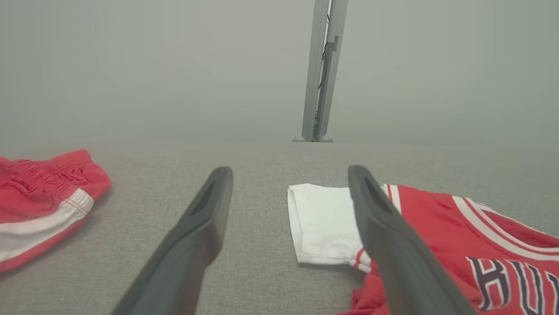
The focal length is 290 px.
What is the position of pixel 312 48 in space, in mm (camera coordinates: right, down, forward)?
(79, -257, 677)

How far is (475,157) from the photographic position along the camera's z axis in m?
0.475

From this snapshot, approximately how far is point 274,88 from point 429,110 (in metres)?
0.424

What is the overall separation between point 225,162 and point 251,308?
0.745 ft

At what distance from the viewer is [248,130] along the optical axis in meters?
0.778

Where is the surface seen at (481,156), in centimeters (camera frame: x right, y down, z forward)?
(35.3, -0.2, 48.2)

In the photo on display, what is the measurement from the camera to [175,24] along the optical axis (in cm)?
64.2

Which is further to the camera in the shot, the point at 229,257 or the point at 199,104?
the point at 199,104

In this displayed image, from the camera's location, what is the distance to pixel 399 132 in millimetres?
799

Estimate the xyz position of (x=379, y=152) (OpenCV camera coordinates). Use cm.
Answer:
(16.4, -0.7, 46.3)

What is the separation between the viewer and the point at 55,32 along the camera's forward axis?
64.3cm

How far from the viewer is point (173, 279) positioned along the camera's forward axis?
0.220 feet

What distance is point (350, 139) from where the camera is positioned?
31.64 inches

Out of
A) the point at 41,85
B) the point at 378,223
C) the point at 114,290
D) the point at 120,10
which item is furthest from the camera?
the point at 41,85

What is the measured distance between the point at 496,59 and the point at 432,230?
2.134 ft

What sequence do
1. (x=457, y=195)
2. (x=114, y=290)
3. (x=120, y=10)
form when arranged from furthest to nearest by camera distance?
1. (x=120, y=10)
2. (x=457, y=195)
3. (x=114, y=290)

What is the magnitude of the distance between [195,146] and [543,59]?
881 millimetres

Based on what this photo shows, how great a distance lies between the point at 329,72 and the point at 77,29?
0.575 m

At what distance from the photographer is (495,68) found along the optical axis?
27.79 inches

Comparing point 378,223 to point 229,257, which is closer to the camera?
point 378,223

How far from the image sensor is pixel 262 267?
25.5 cm

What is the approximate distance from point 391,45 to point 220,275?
655 millimetres
